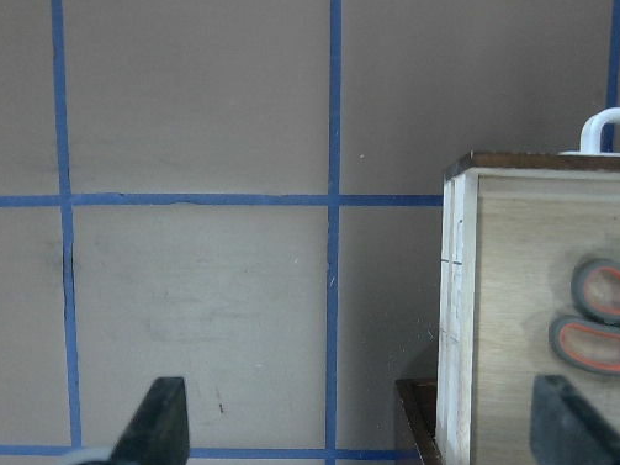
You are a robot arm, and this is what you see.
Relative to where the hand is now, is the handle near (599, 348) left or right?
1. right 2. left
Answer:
1
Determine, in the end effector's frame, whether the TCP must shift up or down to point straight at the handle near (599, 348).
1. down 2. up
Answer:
1
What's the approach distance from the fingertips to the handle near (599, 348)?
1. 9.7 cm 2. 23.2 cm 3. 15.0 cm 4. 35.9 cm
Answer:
2
